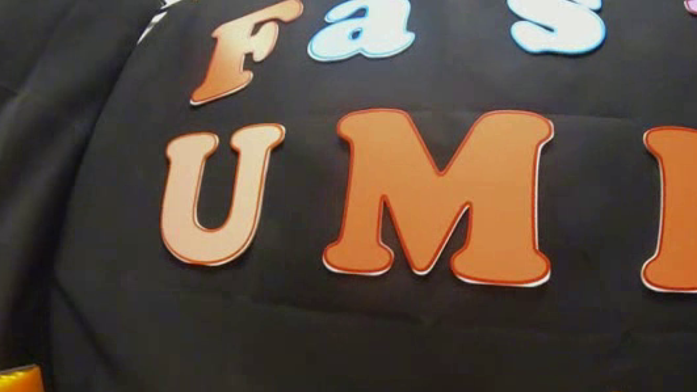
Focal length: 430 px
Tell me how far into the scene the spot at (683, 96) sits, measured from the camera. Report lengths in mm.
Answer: Roughly 598 millimetres
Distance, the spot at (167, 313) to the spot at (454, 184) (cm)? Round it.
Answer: Roughly 66 centimetres
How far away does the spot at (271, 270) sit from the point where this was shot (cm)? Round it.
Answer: Roughly 77 centimetres
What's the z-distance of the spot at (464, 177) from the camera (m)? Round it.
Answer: Roughly 0.70 metres
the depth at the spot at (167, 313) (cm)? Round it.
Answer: Roughly 82 centimetres
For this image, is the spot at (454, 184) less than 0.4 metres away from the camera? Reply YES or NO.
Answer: NO
